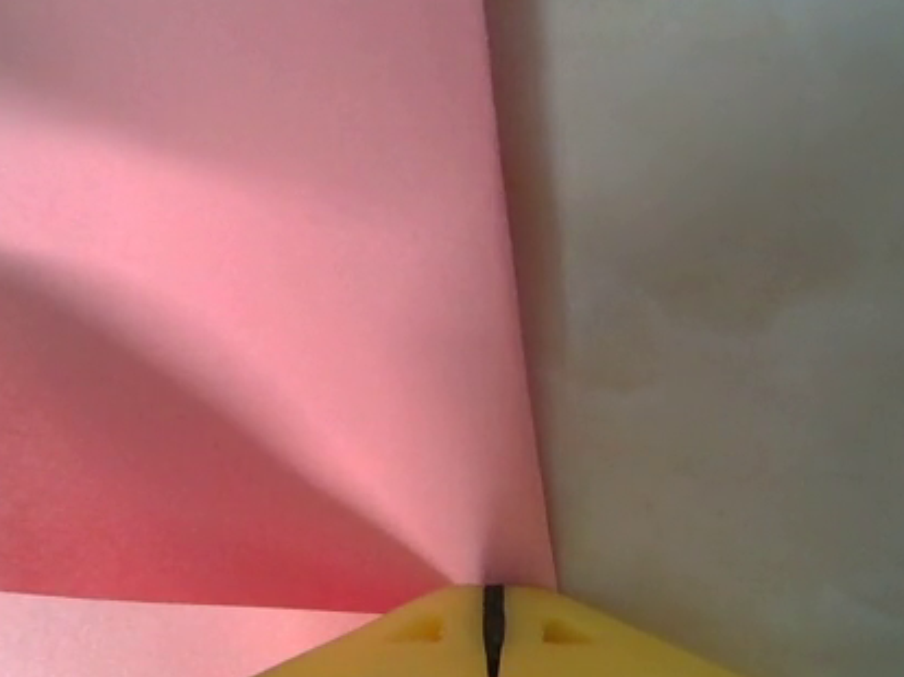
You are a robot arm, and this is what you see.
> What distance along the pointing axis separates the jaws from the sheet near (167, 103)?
0.017 m
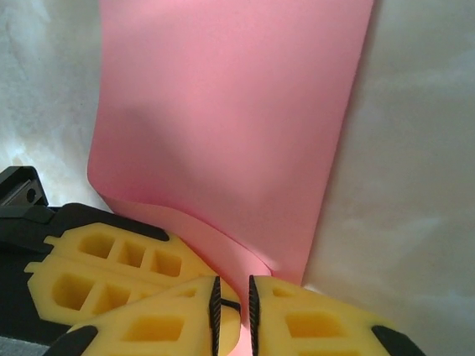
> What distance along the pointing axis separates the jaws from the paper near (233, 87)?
0.023 m
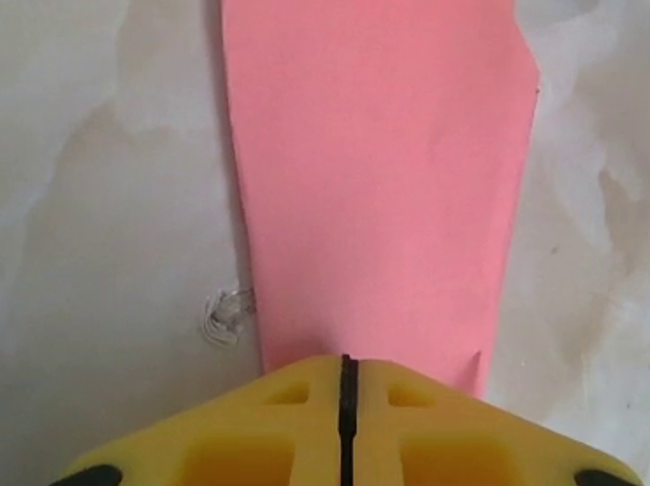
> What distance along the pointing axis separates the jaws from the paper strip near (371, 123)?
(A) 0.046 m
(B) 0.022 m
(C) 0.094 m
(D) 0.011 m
B
